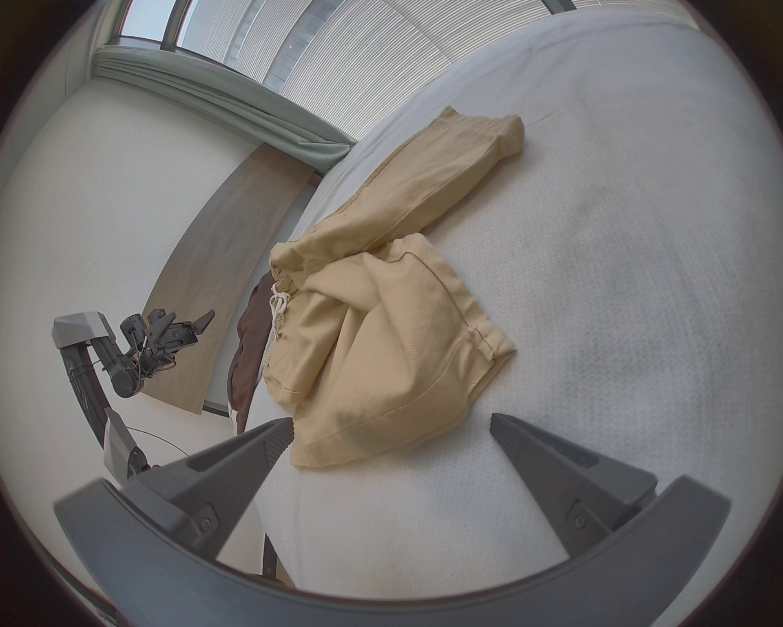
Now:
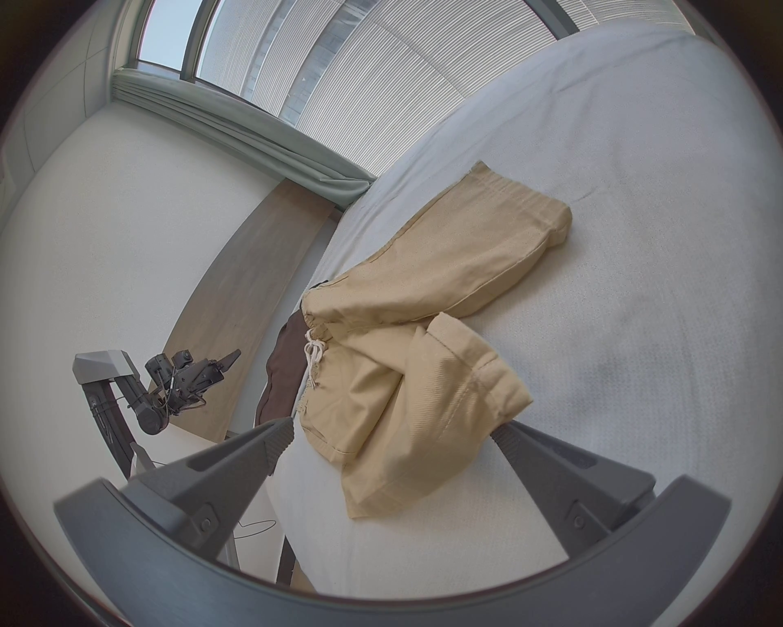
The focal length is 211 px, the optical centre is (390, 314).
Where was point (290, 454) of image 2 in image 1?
[257, 415]
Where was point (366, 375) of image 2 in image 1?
[314, 307]
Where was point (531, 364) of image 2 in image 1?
[477, 270]
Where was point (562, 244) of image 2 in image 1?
[515, 156]
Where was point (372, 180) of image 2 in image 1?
[353, 144]
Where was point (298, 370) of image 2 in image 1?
[266, 326]
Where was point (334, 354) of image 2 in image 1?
[297, 303]
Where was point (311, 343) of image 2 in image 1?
[276, 295]
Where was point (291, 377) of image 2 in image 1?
[259, 334]
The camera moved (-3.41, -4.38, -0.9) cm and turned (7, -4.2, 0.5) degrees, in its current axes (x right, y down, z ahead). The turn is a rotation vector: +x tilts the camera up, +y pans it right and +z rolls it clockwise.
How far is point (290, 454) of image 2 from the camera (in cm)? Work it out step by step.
Match in image 1: (257, 415)
Lens distortion: too large to triangulate
Estimated depth ≈ 34.0 cm
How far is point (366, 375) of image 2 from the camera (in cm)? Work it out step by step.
Match in image 1: (314, 307)
Lens distortion: small
Without the rotation = (314, 307) rotated by (-7, 4.2, -0.5) degrees = (331, 333)
Parallax in y = 333 - 375 = -42 px
Pixels from centre = 333 - 314 = 19 px
Depth = (focal length * move down - pixels from centre * move ahead) / parallax = (211 * (-4.38) - 19 * (-0.9)) / (-42) = (-924.18 - (-17.1)) / (-42) = -907.08 / (-42) = 21.6 cm
